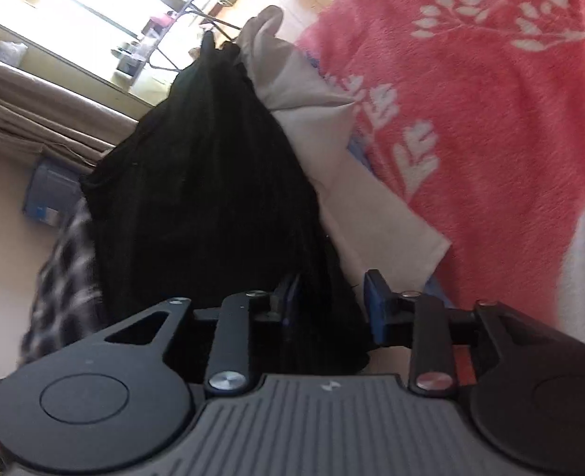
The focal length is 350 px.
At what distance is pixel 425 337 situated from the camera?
0.073m

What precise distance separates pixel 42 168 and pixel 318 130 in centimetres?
157.6

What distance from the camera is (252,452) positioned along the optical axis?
44mm

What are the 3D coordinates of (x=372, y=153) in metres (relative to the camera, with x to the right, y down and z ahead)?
(0.049, -0.051, 0.205)

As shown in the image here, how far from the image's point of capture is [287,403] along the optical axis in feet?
0.181

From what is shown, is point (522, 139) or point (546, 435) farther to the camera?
point (522, 139)

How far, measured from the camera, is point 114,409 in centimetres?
5.1

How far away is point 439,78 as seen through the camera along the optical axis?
0.180m

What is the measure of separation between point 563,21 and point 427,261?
0.156 metres

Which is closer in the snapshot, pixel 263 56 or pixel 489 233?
pixel 489 233

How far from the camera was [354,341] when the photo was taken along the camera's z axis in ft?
0.474

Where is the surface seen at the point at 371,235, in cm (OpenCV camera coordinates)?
(4.0, -0.1, 17.6)

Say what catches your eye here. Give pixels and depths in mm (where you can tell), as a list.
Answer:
- white cloth [372,211]: 180 mm
- black garment [202,188]
- pink blanket [536,94]: 131 mm

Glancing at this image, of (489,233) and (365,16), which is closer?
(489,233)

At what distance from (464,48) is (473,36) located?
0.011 meters

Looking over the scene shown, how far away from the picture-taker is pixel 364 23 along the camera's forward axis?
24.3 cm

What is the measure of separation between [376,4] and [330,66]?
0.069 metres

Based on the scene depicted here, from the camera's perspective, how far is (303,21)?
53.92 inches
